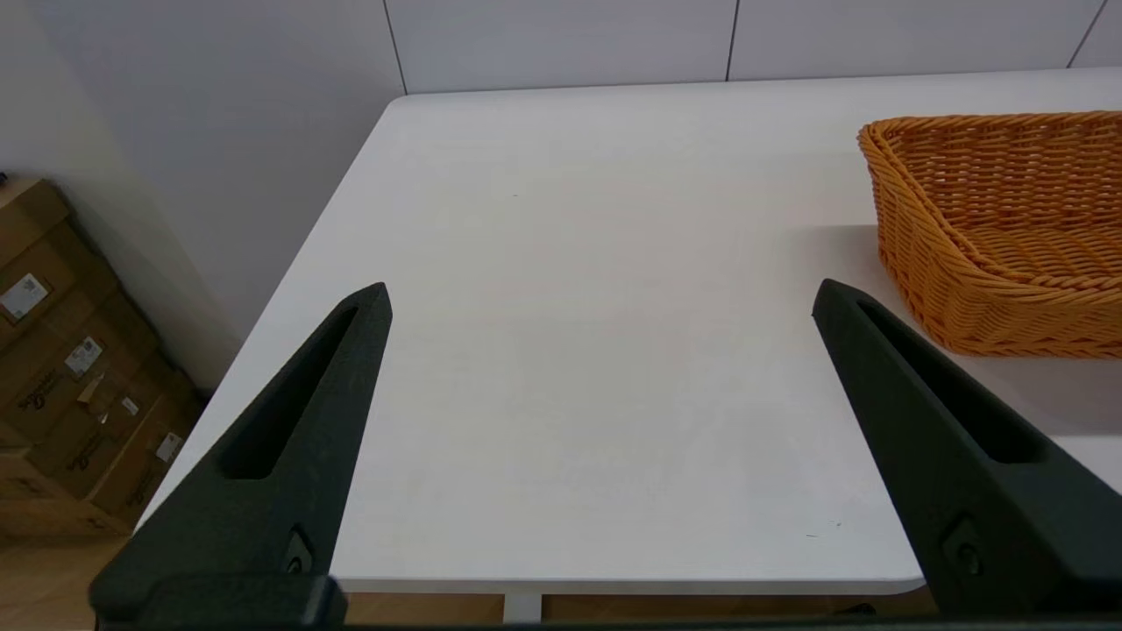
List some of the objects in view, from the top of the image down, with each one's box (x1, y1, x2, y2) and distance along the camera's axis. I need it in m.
brown wicker basket: [858, 111, 1122, 358], 0.432 m
brown cardboard box: [0, 179, 68, 268], 0.828 m
brown cardboard box: [0, 222, 97, 349], 0.848 m
brown cardboard box: [0, 261, 117, 447], 0.828 m
brown cardboard box: [0, 293, 156, 444], 0.989 m
brown cardboard box: [90, 373, 201, 525], 1.034 m
brown cardboard box: [0, 499, 131, 537], 0.977 m

